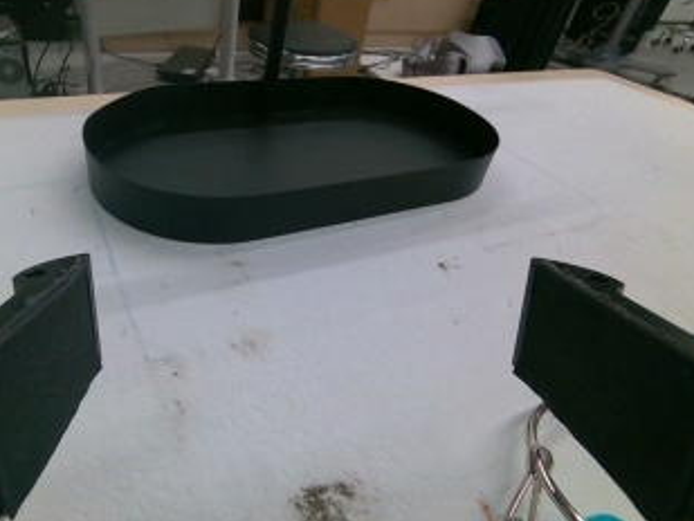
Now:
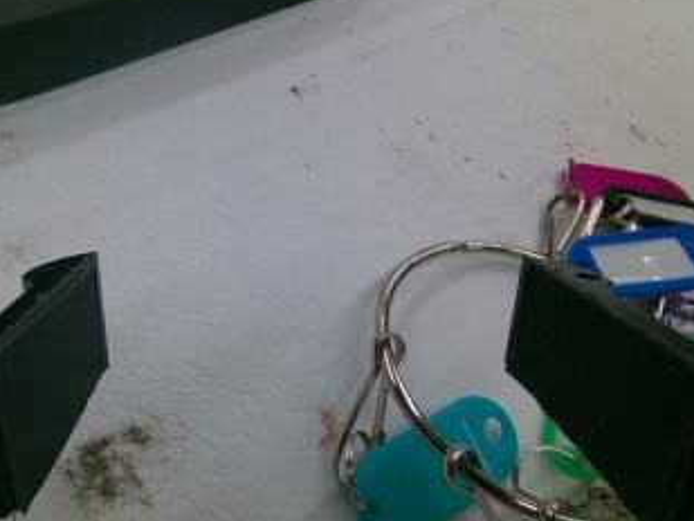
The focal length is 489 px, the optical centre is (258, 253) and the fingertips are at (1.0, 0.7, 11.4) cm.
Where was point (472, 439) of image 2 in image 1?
out of view
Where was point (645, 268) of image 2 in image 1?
out of view
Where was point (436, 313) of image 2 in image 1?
[570, 447]
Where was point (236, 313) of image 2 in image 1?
[411, 418]
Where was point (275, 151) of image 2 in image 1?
[430, 307]
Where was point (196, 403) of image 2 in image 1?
[386, 476]
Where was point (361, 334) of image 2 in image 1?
[509, 452]
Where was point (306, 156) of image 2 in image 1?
[454, 314]
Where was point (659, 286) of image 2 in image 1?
out of view
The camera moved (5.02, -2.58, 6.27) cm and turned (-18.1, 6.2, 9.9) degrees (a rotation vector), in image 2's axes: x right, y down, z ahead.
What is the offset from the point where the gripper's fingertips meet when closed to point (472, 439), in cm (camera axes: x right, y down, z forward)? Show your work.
Same point in image 1: out of view, so can't triangulate
Depth by eye ~ 12.2 cm
Right of the camera = (x - centre x) * depth / focal length = (472 - 258) * 12.2 / 489 = 5.3 cm
Down from the camera = (y - centre y) * depth / focal length = (439 - 253) * 12.2 / 489 = 4.6 cm
From the fingertips = (right, down, depth) - fingertips = (5.3, 4.6, 12.2) - (1.0, 0.7, 11.4) = (4.3, 3.9, 0.8) cm
If I closed now, would that point be between the fingertips? no
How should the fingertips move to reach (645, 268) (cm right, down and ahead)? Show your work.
Same point in image 1: out of view, so can't triangulate
Depth by eye ~ 14.3 cm
Right of the camera ~ 11.5 cm
Down from the camera ~ 0.4 cm
From the fingertips = (right, down, depth) - fingertips = (11.5, 0.4, 14.3) - (1.0, 0.7, 11.4) = (10.5, -0.3, 2.9) cm
If I closed now, would that point be between the fingertips? no
